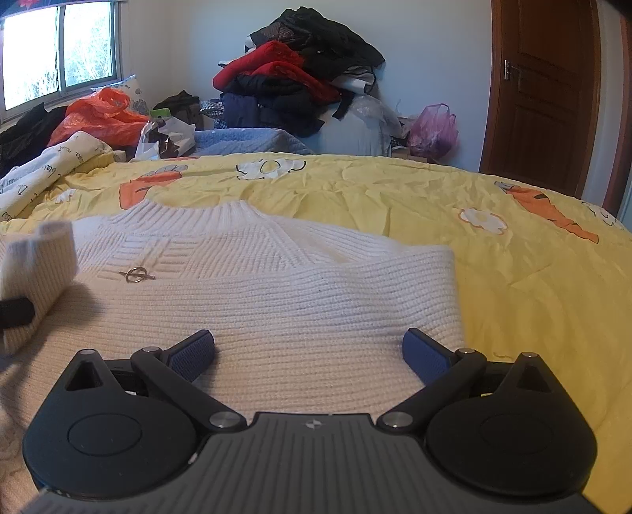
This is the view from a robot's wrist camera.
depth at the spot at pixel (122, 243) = 238 mm
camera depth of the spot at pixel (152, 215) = 278 mm
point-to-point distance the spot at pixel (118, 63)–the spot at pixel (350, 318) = 2718 mm
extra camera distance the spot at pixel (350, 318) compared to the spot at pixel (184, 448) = 102 mm
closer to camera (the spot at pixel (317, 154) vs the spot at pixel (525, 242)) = The spot at pixel (525, 242)
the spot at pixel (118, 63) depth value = 1576 mm
